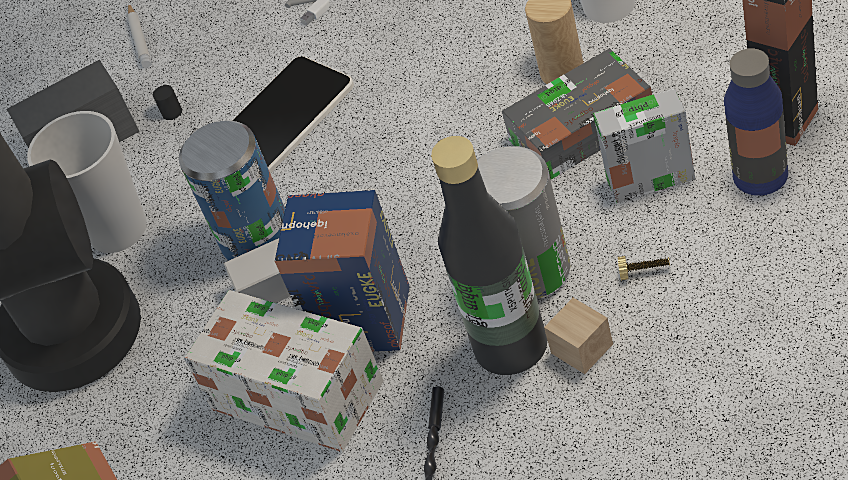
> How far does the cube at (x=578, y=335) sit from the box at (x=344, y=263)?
0.19 m
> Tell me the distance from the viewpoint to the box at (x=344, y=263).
1.30 m
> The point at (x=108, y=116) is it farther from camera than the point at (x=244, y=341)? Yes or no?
Yes
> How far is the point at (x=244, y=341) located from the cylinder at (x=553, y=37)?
0.39 m
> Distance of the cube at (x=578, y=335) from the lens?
1.31 m
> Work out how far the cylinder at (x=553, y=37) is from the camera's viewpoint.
1.49 m
